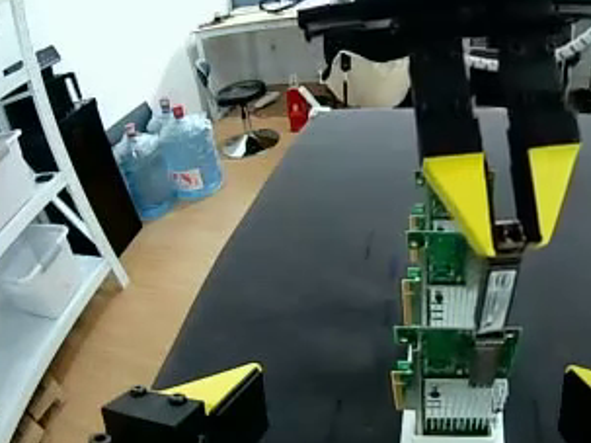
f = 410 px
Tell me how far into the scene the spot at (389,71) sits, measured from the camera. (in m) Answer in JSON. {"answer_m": 1.662}
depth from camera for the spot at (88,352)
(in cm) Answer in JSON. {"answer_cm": 143.7}
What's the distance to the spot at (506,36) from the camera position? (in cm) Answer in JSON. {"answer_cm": 13.0}
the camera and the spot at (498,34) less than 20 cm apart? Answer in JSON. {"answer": true}
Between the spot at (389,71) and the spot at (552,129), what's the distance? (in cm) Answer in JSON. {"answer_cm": 168.7}
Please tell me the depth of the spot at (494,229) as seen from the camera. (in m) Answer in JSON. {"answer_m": 0.134}
